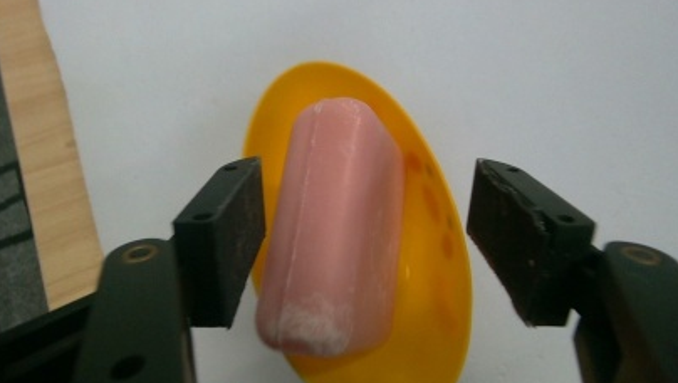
| Distance (the pink sausage located at (338, 225), the spot at pixel (312, 27)) (cm) | 14.9 |
| depth at the spot at pixel (412, 15) (cm) | 21.2 |
| the spot at pixel (172, 276) distance to camera (cm) | 6.6 |
| closest to lens, the orange dish located at (433, 244) or the spot at pixel (329, 150) | spot at pixel (329, 150) |
| measured depth of the spot at pixel (312, 27) (cm) | 20.9 |
| the pink sausage located at (338, 225) z-depth (cm) | 10.2 |
